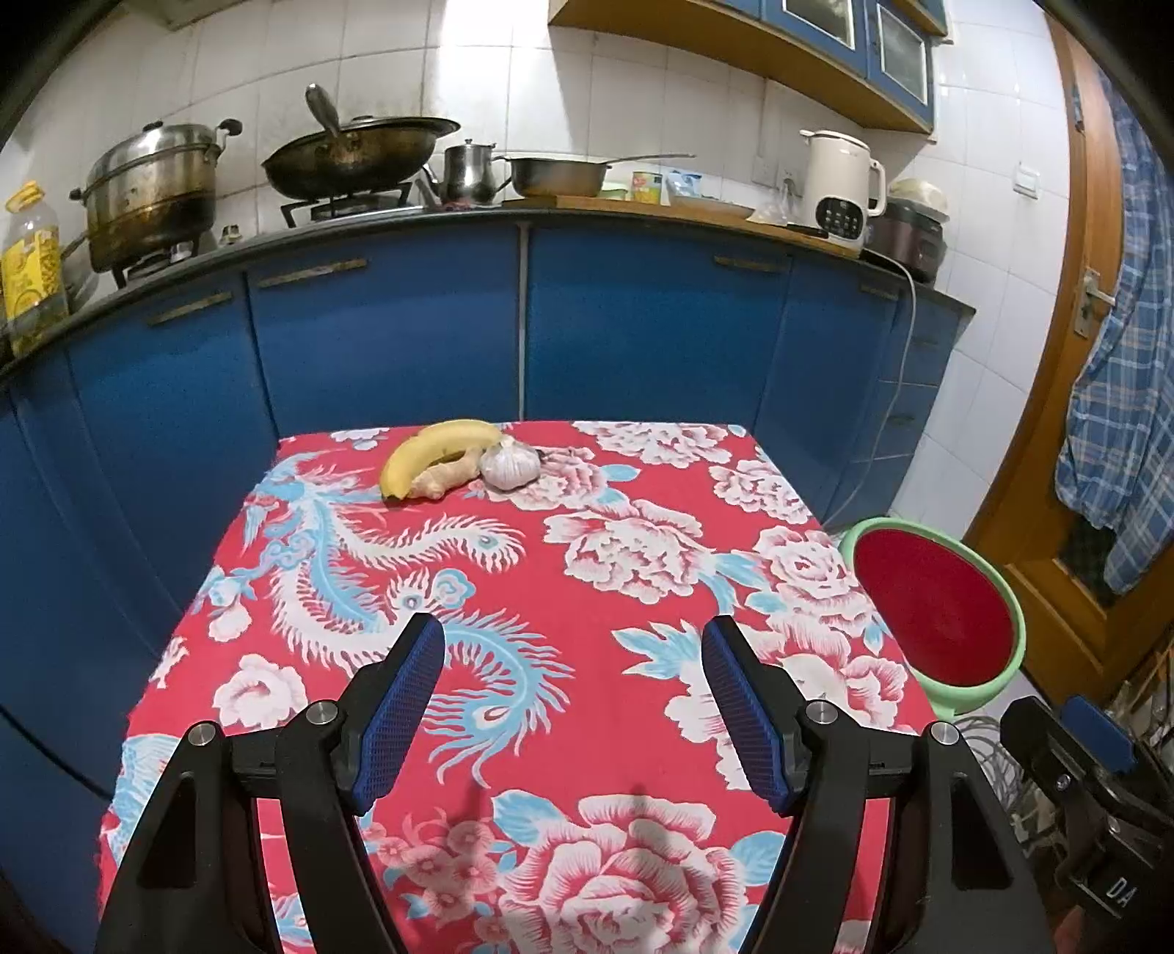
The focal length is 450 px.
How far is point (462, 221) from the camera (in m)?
0.48
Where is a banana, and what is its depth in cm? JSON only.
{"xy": [446, 439], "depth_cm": 43.2}
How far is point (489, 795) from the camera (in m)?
0.20
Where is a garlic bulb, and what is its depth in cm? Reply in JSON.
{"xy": [511, 465], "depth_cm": 39.7}
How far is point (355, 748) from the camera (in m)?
0.07
